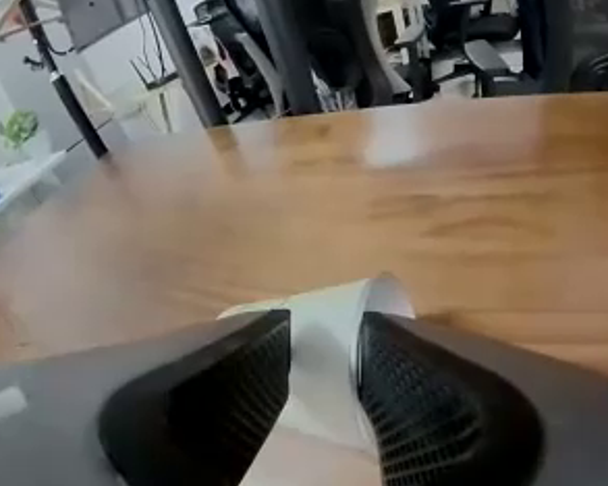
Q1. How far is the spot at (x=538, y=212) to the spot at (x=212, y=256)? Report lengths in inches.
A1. They're about 10 inches apart.

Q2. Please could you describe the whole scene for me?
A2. A shiny brown wooden tabletop fills most of the view, with a white, rounded, open-ended object lying on it between two dark gripper fingers. Behind the table are several dark office chairs, and a green plant and a pale surface can be seen on the left.

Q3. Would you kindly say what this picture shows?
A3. A gripper with two black, textured fingers is at a white cup-like object lying on its side on a wooden table.

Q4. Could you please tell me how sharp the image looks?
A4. Somewhat blurry and soft.

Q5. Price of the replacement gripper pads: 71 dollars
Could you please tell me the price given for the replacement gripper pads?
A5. The replacement gripper pads cost 71 dollars.

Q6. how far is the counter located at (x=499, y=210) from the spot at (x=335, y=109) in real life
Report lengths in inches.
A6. Estimated: 18 inches.

